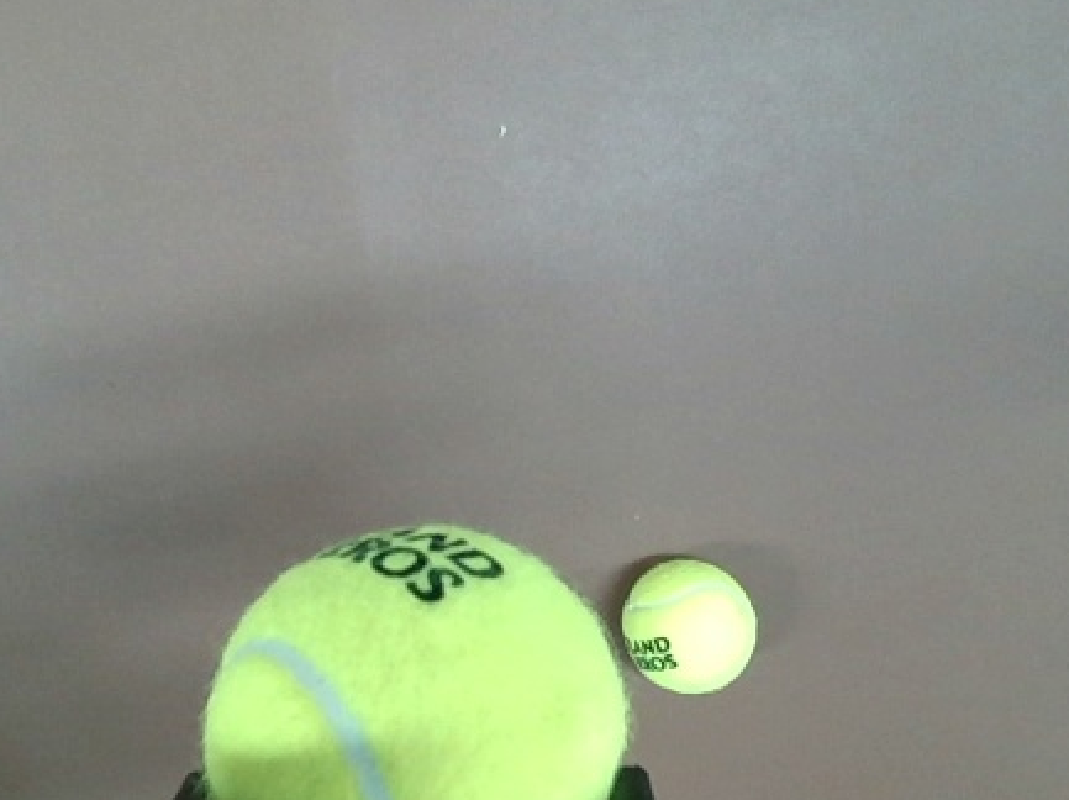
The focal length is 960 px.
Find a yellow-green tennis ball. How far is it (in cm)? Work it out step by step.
Location: (415, 714)
Endpoints: (208, 698), (606, 798)
Size in the image = √((606 − 208)² + (798 − 698)²) = 410 px
Physical size ≈ 6.0 cm
Distance from the camera = focal length × physical size ÷ size in the image = 960 × 6.0 ÷ 410 = 14.0 cm
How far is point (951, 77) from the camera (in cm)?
45.6
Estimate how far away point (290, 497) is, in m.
0.504
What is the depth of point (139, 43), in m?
0.450
